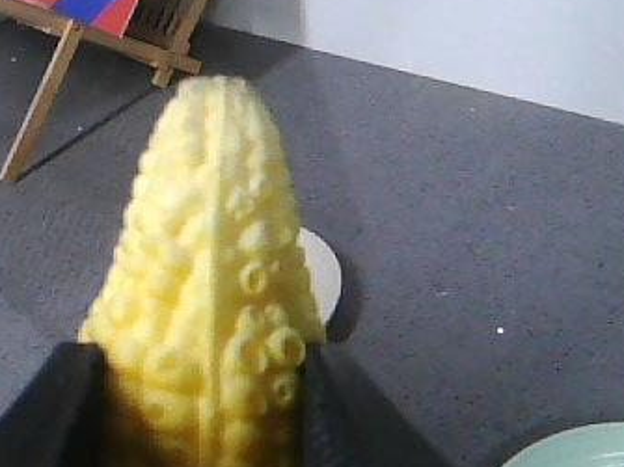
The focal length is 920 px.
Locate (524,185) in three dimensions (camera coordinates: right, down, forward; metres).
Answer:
(0.185, -0.043, 0.839)

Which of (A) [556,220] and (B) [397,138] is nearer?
(A) [556,220]

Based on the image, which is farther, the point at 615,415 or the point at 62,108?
the point at 62,108

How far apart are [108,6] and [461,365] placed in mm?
516

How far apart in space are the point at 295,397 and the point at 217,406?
0.010 metres

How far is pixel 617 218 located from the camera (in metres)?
0.780

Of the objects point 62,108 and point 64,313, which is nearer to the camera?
point 64,313

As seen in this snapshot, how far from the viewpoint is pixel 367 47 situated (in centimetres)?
106.8

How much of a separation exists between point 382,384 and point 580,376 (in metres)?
0.131

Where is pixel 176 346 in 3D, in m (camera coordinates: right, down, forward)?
(-0.016, 0.013, 0.106)

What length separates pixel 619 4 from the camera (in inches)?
32.14

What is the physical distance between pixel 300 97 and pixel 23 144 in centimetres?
31.7

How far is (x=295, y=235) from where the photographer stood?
0.118 m

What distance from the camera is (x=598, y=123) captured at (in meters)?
0.893

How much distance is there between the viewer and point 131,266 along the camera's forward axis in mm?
112

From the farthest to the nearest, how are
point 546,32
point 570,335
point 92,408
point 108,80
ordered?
point 108,80 → point 546,32 → point 570,335 → point 92,408

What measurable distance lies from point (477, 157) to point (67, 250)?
402 mm

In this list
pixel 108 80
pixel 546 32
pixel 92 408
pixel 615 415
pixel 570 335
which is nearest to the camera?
pixel 92 408

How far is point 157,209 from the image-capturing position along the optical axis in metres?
0.112

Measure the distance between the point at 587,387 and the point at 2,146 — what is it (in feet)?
2.407

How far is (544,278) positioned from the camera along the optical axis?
0.739 meters

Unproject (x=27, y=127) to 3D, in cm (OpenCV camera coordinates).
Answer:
(-31.5, -11.7, 99.1)

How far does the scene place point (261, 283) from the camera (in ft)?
0.363
